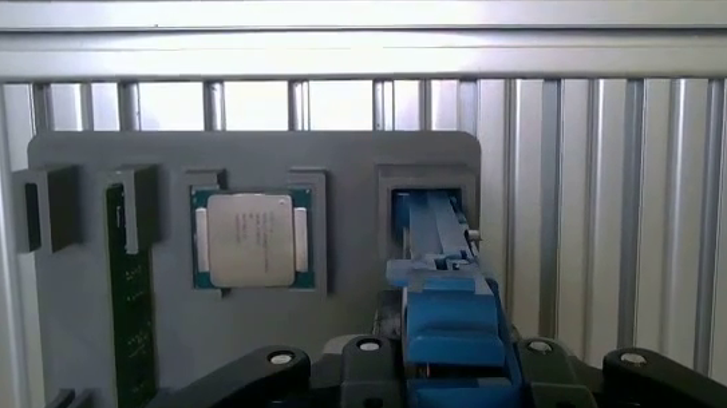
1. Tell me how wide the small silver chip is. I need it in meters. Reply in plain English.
Close to 0.037 meters.
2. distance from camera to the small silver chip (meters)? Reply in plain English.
It's roughly 0.227 meters from the lens.
